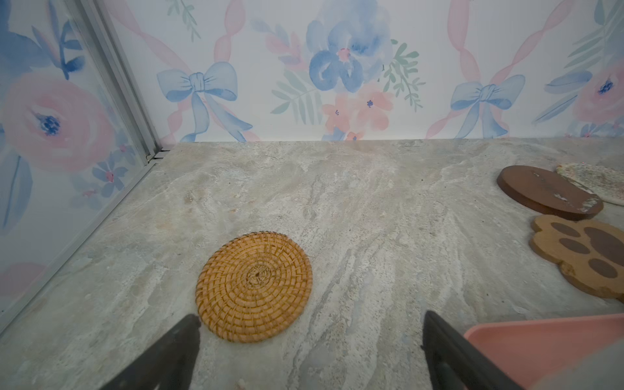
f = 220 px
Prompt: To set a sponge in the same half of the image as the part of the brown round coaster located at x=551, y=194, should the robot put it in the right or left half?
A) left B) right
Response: B) right

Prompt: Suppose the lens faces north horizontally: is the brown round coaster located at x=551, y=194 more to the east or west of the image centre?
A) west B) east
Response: B) east

